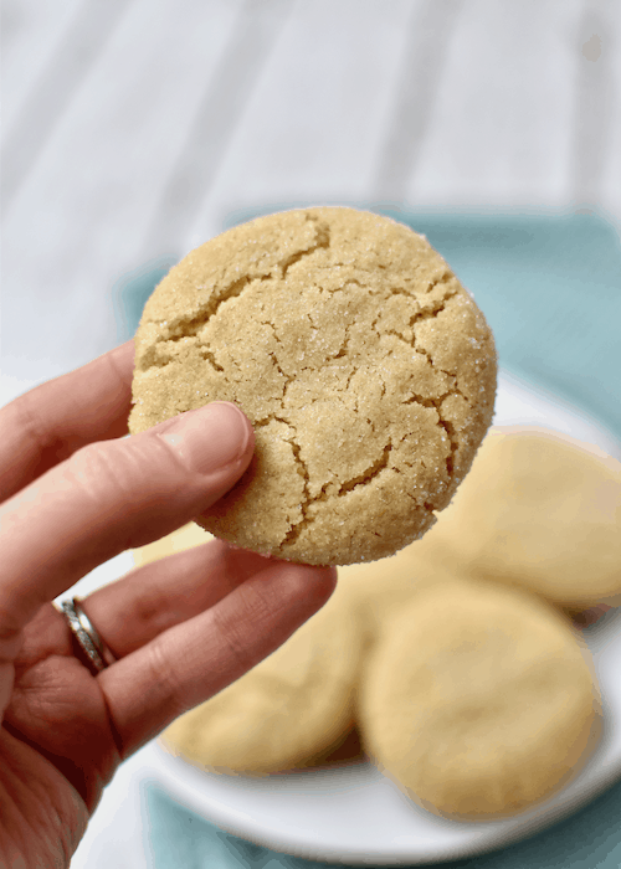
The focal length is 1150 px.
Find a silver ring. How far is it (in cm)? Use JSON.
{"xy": [87, 636], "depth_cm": 26.9}
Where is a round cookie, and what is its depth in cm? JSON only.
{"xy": [323, 379], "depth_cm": 21.7}
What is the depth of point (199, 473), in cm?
20.2
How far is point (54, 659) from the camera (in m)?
0.259
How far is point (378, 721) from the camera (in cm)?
27.9
